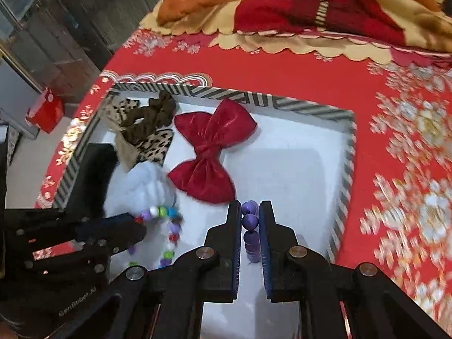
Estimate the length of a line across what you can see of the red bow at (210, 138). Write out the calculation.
Actual size ≈ 10.2 cm
Edges: (193, 197), (221, 102)
Size in pixels = √((221 − 193)² + (197 − 102)²) = 99 px
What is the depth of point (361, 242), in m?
0.174
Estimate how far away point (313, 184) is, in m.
0.205
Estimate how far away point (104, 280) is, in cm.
10.9
